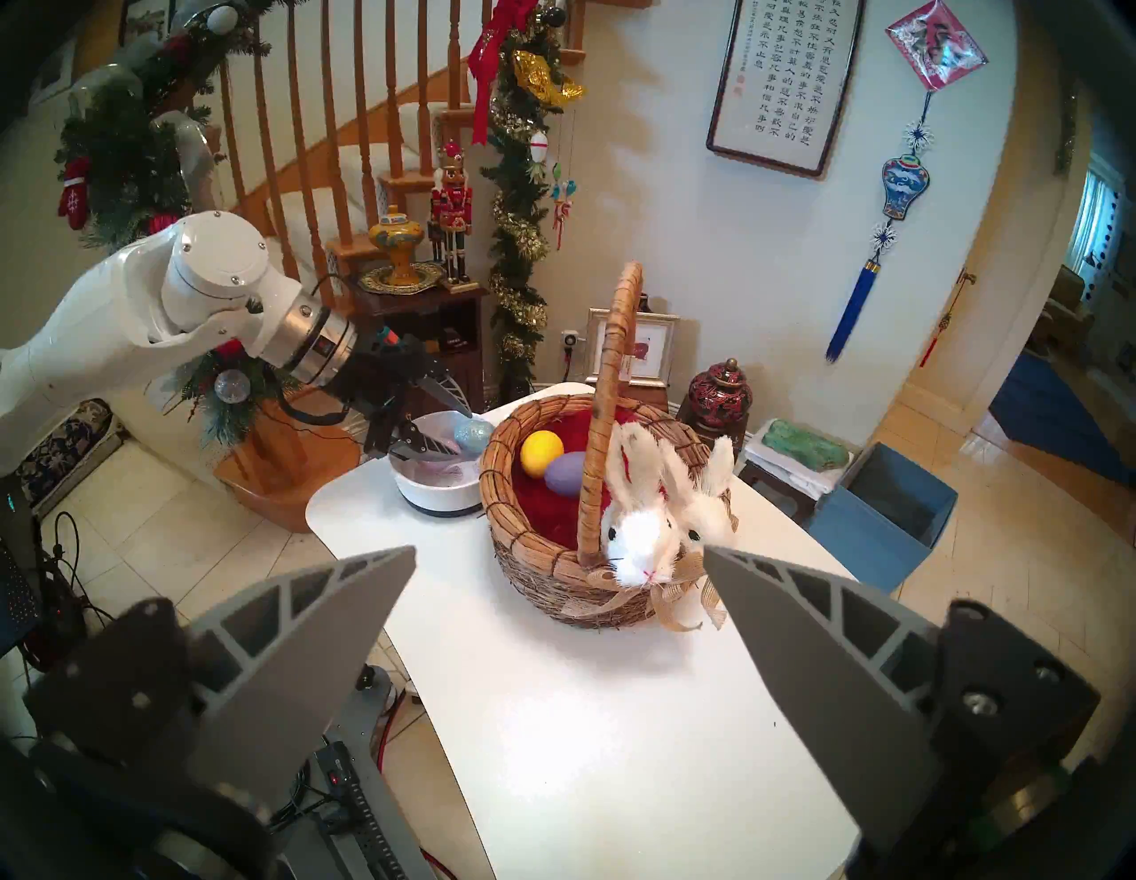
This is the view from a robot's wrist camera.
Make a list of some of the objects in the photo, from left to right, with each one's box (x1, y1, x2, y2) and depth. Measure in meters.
yellow ceramic urn: [368, 205, 425, 287]; 1.102 m
white bowl: [388, 411, 481, 517]; 0.465 m
red nutcracker figurine: [427, 167, 445, 266]; 1.196 m
red nutcracker figurine: [431, 141, 477, 291]; 1.058 m
wicker basket: [480, 263, 708, 628]; 0.316 m
yellow egg: [521, 430, 564, 479]; 0.397 m
purple egg: [544, 451, 585, 497]; 0.371 m
blue vase hanging ornament: [550, 110, 577, 251]; 1.214 m
framed calligraphy: [584, 308, 680, 389]; 1.575 m
white plush bunny: [601, 423, 680, 587]; 0.276 m
white plush bunny: [659, 436, 734, 554]; 0.301 m
framed calligraphy: [706, 0, 864, 177]; 0.988 m
blue storage bin: [806, 444, 958, 593]; 1.458 m
blue vase hanging ornament: [825, 0, 986, 363]; 0.973 m

